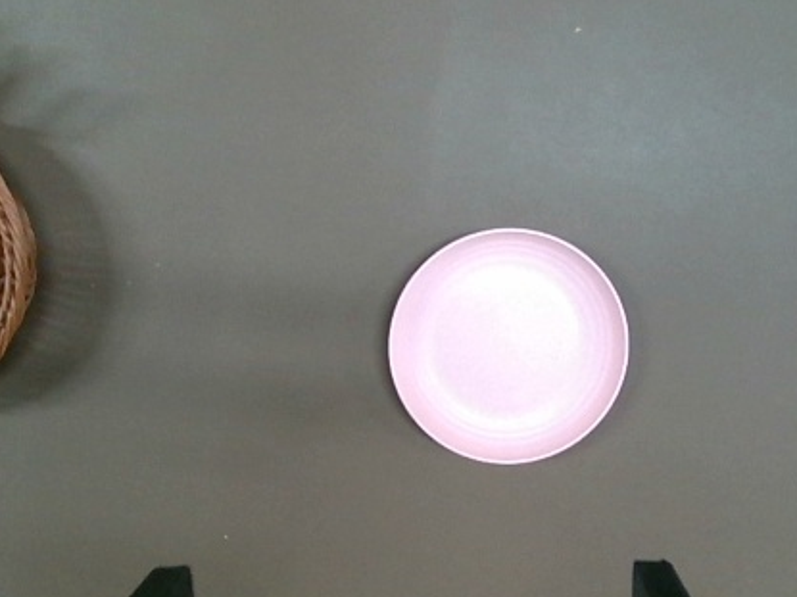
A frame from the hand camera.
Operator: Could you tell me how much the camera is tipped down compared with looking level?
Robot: 81°
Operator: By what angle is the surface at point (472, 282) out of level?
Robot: 4°
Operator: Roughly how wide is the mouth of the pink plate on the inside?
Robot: 179 millimeters
